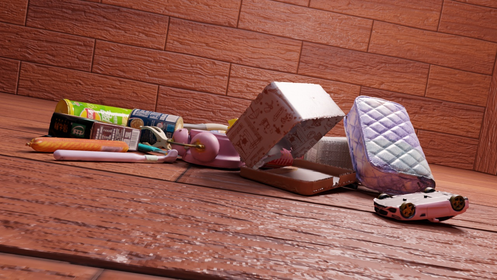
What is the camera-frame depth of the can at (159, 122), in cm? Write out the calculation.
Opposite edges: (128, 118), (182, 127)
Real size across the view: about 12.5 cm
Size in the image = sqrt((182 - 128)^2 + (127 - 118)^2) = 55 px
Focal length: about 360 px
Depth = focal length * real size / size in the image = 360 * 12.5 / 55 = 81.8 cm
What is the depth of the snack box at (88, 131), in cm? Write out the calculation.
Opposite edges: (50, 124), (138, 140)
Real size across the view: about 15.7 cm
Size in the image = sqrt((138 - 50)^2 + (140 - 124)^2) = 89 px
Depth = focal length * real size / size in the image = 360 * 15.7 / 89 = 63.5 cm
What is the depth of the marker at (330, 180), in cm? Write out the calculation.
Opposite edges: (297, 179), (356, 179)
Real size across the view: about 10.9 cm
Size in the image = 356 - 297 = 59 px
Depth = focal length * real size / size in the image = 360 * 10.9 / 59 = 66.5 cm
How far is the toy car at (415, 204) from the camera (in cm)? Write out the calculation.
Opposite edges: (373, 201), (468, 206)
Real size across the view: about 12.2 cm
Size in the image = sqrt((468 - 373)^2 + (206 - 201)^2) = 95 px
Depth = focal length * real size / size in the image = 360 * 12.2 / 95 = 46.2 cm
